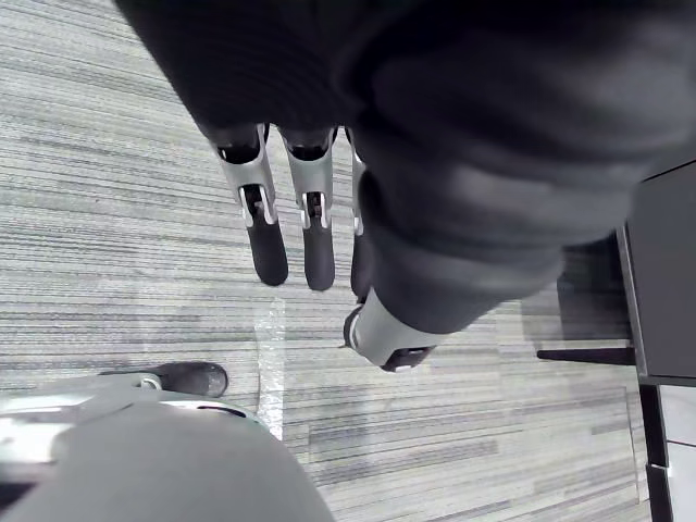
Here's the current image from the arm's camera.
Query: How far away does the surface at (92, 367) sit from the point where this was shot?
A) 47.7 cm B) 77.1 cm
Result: A) 47.7 cm
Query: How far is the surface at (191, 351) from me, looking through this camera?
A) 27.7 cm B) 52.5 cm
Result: B) 52.5 cm
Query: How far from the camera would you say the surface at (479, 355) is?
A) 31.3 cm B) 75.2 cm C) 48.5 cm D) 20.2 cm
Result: B) 75.2 cm
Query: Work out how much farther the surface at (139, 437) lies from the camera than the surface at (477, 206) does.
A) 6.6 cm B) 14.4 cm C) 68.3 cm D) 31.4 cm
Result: A) 6.6 cm
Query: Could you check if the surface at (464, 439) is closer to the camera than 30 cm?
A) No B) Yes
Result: A) No
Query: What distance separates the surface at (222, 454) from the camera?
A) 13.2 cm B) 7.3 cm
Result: A) 13.2 cm
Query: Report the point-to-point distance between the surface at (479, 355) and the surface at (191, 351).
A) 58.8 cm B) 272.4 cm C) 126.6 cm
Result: A) 58.8 cm
